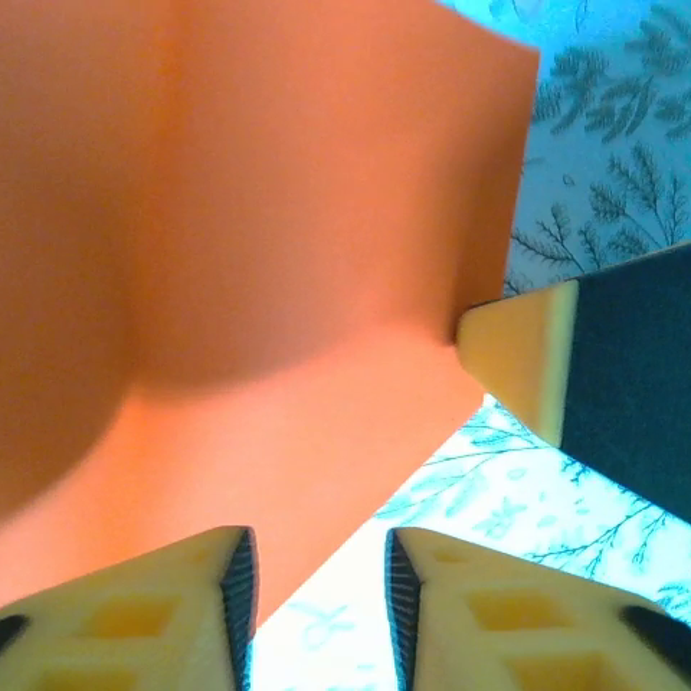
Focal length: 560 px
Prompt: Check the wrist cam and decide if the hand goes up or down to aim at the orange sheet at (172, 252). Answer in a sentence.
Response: Seen from the hand camera, aiming at the orange sheet calls for a shift up.

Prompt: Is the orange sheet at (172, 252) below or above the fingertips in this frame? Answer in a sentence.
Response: In the frame, the orange sheet at (172, 252) is above the fingertips.

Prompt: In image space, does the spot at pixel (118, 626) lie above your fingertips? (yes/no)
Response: No.

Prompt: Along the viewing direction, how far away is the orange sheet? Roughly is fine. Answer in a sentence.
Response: The range from the camera to the orange sheet is 12cm.

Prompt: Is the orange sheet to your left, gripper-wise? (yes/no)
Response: Yes.

